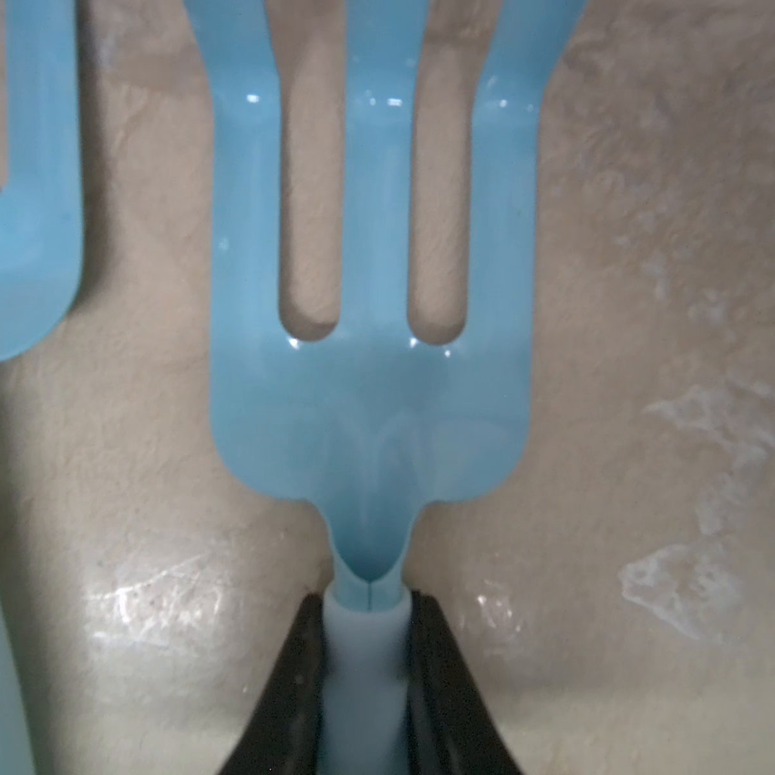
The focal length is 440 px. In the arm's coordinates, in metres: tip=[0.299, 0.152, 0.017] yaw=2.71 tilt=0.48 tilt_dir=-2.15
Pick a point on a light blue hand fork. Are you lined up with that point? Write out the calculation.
Light blue hand fork: at (371, 416)
Where the gripper would land: (371, 632)
Gap right in the image ≈ 0.000 m
Gap up in the image ≈ 0.044 m
Image right, in the arm's axes = (cos(yaw), sin(yaw)) = (cos(2.71), sin(2.71)) = (-0.908, 0.418)
Image up, in the arm's axes = (-sin(yaw), cos(yaw)) = (-0.418, -0.908)
Move = gap right × image right + gap up × image up = 0.000 × (-0.908, 0.418) + 0.044 × (-0.418, -0.908) = (-0.018, -0.040) m
New position = tip + move = (0.299, 0.152) + (-0.018, -0.040) = (0.281, 0.112) m
Length of the move = √((-0.018)² + (-0.040)²) = 0.044 m
Lined up (within 0.02 m)? 0.044 ≥ 0.02, so no
